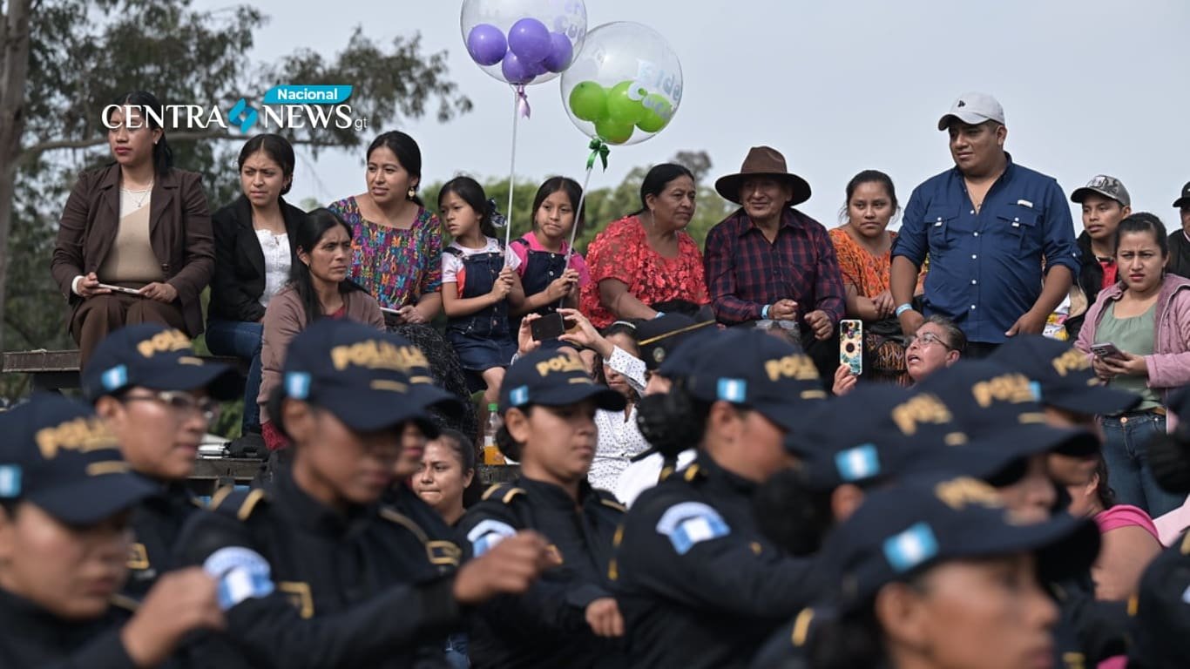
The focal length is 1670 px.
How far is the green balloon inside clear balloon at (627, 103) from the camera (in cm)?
1112.5
